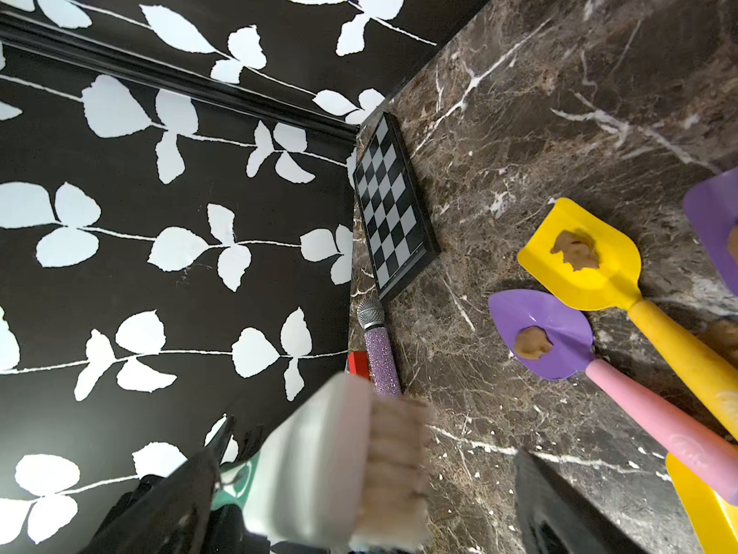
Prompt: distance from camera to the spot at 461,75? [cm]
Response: approximately 42.8 centimetres

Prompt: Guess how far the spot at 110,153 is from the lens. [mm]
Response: approximately 560 millimetres

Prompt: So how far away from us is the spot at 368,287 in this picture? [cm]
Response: approximately 62.8 centimetres

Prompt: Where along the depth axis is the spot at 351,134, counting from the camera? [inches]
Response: approximately 30.0 inches

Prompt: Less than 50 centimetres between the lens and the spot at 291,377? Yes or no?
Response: no

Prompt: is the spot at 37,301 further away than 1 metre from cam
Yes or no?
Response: no

